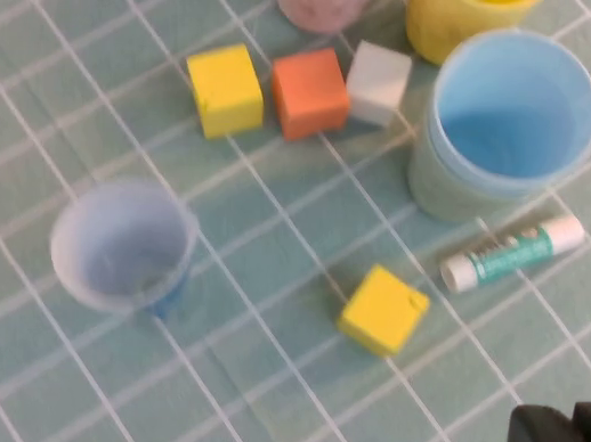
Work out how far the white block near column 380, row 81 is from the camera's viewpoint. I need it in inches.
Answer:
15.8 in.
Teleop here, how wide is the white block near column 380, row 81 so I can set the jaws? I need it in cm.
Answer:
3.3 cm.
